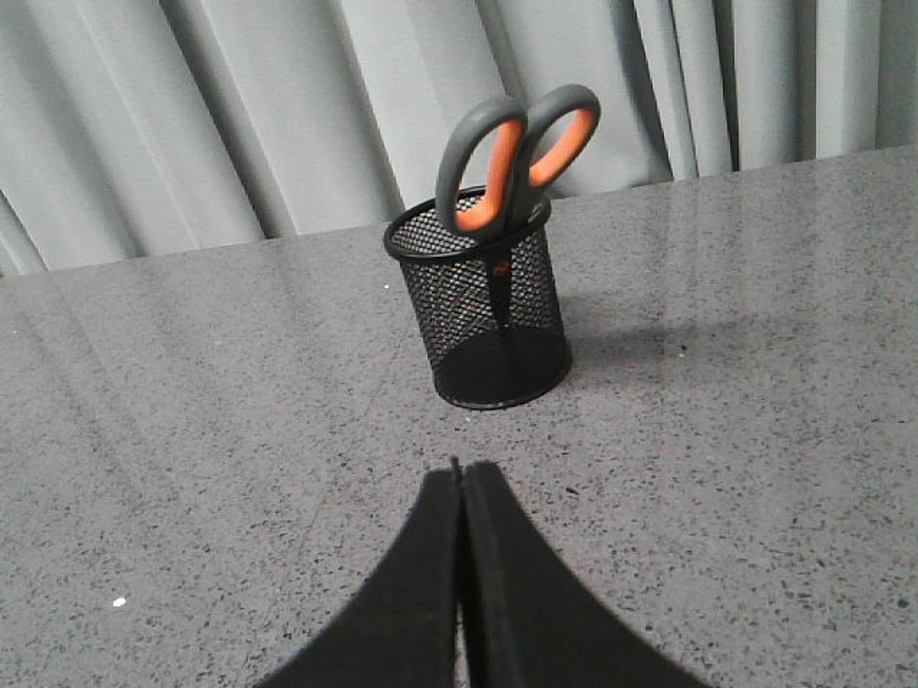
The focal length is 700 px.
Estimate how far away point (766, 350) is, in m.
0.367
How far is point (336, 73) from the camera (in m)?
0.636
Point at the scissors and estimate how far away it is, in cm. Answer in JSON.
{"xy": [518, 179], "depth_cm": 30.3}
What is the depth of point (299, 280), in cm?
59.7
